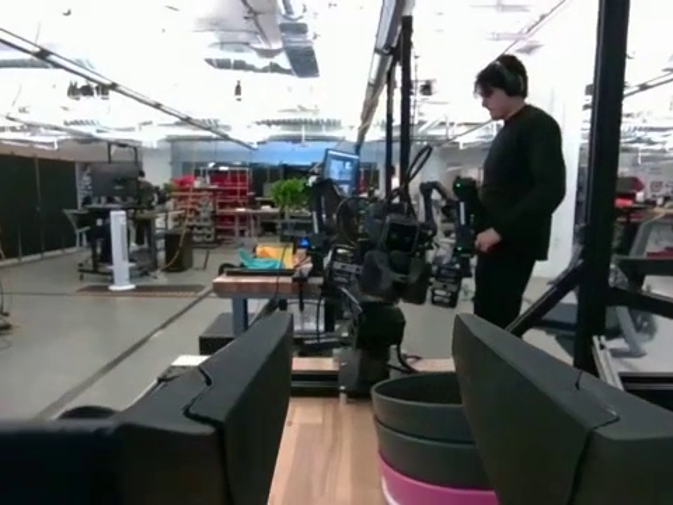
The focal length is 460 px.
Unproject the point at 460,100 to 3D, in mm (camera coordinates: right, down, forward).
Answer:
(1391, -1705, 5082)

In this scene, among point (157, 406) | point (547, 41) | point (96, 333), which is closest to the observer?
point (157, 406)

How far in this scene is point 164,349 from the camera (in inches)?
139.70

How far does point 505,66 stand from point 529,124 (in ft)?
1.06

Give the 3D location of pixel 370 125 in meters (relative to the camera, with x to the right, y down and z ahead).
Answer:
(0.375, -1.386, 4.970)

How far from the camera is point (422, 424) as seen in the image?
0.864 ft

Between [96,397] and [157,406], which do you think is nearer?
[157,406]

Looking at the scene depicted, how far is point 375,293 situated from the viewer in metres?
0.60

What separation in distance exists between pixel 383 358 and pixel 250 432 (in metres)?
0.73

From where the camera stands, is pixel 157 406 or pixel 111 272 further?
pixel 111 272

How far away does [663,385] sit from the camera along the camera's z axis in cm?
78.3

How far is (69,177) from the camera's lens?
577.9 centimetres

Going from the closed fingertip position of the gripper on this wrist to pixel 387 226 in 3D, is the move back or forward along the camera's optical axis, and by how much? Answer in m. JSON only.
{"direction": "forward", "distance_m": 0.536}

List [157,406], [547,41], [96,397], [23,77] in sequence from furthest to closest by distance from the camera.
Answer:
[23,77] > [547,41] > [96,397] > [157,406]

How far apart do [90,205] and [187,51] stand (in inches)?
86.10

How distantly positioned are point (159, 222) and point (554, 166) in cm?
516.7

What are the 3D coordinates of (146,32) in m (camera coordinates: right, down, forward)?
(-1.977, -2.284, 4.720)

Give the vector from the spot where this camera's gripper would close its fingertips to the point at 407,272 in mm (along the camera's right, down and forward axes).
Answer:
(85, 8, 509)

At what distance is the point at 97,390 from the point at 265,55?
12.734 feet

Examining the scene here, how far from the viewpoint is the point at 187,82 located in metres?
5.43

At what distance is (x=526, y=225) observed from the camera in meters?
1.82

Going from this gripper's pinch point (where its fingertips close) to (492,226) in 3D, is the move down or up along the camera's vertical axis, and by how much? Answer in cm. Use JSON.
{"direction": "up", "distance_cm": 12.9}

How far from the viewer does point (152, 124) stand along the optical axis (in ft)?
18.36

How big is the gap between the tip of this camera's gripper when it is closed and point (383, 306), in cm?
64.6

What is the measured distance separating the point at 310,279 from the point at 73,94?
4808mm

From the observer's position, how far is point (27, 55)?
15.476 feet
